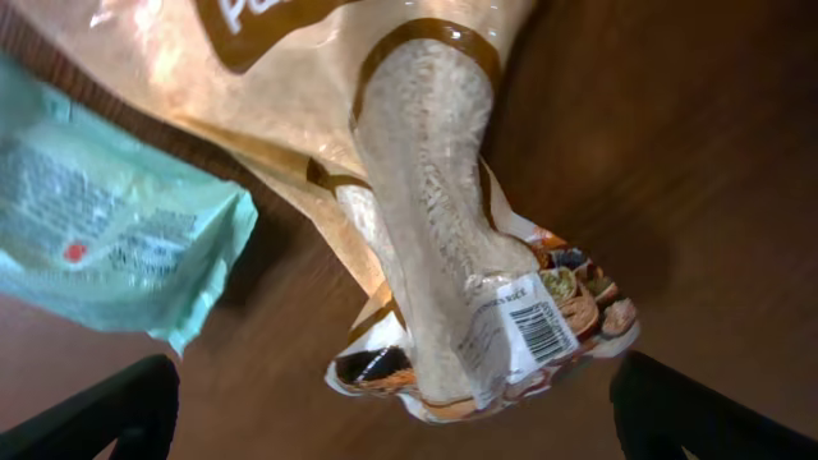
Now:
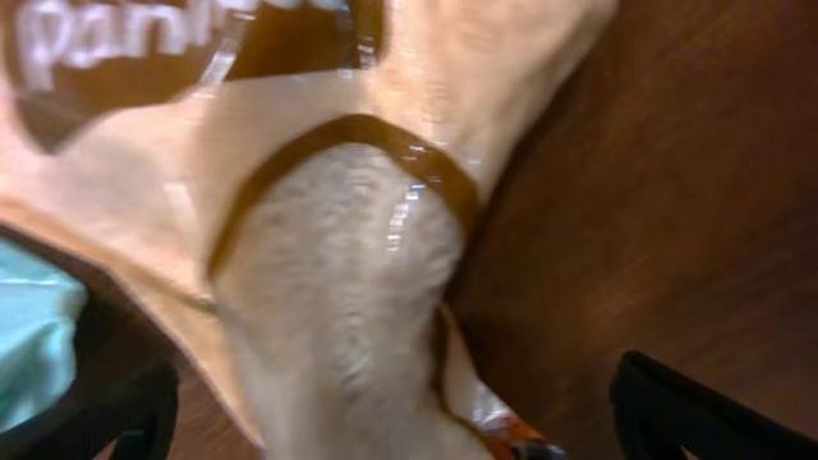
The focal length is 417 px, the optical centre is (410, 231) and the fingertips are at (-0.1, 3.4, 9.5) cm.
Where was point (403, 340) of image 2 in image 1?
[462, 173]
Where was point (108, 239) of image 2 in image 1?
[268, 131]
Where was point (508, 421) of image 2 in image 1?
[541, 235]
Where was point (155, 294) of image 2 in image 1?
[282, 184]
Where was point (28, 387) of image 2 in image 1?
[224, 246]
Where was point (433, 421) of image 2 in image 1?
[489, 235]
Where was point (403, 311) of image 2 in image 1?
[459, 151]
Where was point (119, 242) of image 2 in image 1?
[276, 131]
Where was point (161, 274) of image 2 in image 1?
[304, 150]
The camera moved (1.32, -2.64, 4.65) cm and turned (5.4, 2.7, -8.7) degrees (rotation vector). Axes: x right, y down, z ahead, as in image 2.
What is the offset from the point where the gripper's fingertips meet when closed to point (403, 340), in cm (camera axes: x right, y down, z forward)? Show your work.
In image 1: (462, 173)
Lens distortion: small
With the camera's turn undone = (462, 173) rotated by (-5.4, -2.7, 8.7) degrees = (447, 220)
Disparity in y = 220 - 340 = -120 px
Pixels from centre = 220 - 231 = -11 px
Depth = (focal length * move down - pixels from centre * move ahead) / disparity = (417 * (-2.64) - (-11) * 4.65) / (-120) = (-1100.88 - (-51.15)) / (-120) = -1049.73 / (-120) = 8.7 cm
Right of the camera = (x - centre x) * depth / focal length = (403 - 410) * 8.7 / 417 = -0.1 cm
Down from the camera = (y - centre y) * depth / focal length = (340 - 231) * 8.7 / 417 = 2.3 cm
Offset = (right, down, depth) - fingertips = (-0.1, 2.3, 8.7) - (-0.1, 3.4, 9.5) = (0.0, -1.1, -0.8) cm
Between the fingers? maybe
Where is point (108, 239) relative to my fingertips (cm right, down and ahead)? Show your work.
In image 1: (268, 131)
Lens distortion: small
With the camera's turn undone = (268, 131) rotated by (-5.4, -2.7, 8.7) degrees = (263, 149)
Disparity in x = 263 - 108 = 155 px
Pixels from centre = 263 - 410 = -147 px
Depth = (focal length * move right - pixels from centre * move ahead) / disparity = (417 * 1.32 - (-147) * 4.65) / 155 = (550.44 - (-683.55)) / 155 = 1233.99 / 155 = 8.0 cm
Right of the camera = (x - centre x) * depth / focal length = (108 - 410) * 8.0 / 417 = -5.8 cm
Down from the camera = (y - centre y) * depth / focal length = (239 - 231) * 8.0 / 417 = 0.2 cm
Offset = (right, down, depth) - fingertips = (-5.8, 0.2, 8.0) - (-0.1, 3.4, 9.5) = (-5.7, -3.2, -1.5) cm
Between the fingers? no
